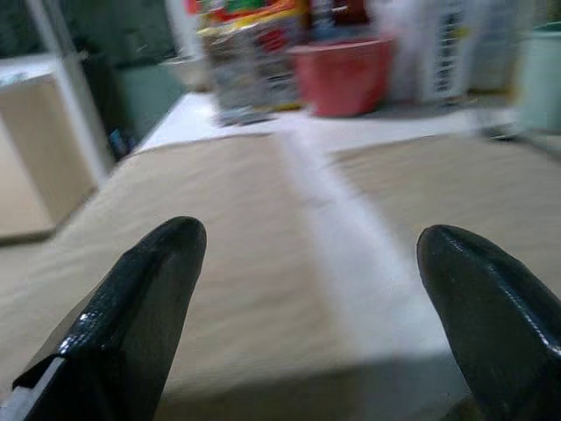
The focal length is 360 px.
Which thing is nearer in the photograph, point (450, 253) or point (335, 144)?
point (450, 253)

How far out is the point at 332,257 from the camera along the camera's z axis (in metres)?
0.194

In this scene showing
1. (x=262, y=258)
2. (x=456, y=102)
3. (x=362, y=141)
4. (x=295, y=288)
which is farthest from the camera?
(x=456, y=102)

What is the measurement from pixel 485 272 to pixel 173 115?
0.562 m

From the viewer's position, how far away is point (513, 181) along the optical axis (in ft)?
0.793

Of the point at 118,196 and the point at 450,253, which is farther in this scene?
the point at 118,196

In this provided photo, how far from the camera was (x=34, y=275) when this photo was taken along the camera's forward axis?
0.207 metres

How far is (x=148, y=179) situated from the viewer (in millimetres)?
328

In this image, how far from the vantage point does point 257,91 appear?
507mm

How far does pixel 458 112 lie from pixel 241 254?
322 mm

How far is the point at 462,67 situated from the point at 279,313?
374 mm

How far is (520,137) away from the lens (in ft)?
1.020

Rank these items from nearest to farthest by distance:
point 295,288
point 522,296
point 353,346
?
point 522,296
point 353,346
point 295,288

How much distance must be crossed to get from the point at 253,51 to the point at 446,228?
454mm

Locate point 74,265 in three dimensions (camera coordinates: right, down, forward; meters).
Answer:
(-0.127, 0.033, 0.214)

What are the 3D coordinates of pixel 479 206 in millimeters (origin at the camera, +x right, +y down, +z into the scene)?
(121, -2, 221)

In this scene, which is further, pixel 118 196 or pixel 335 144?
pixel 335 144

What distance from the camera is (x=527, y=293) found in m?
0.065

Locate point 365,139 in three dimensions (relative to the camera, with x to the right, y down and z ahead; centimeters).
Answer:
(8.3, -7.1, 36.0)

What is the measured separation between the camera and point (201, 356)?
0.145 metres

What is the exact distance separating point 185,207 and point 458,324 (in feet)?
0.725

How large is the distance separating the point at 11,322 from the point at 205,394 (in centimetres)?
11.3

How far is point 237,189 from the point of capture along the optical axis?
11.30 inches
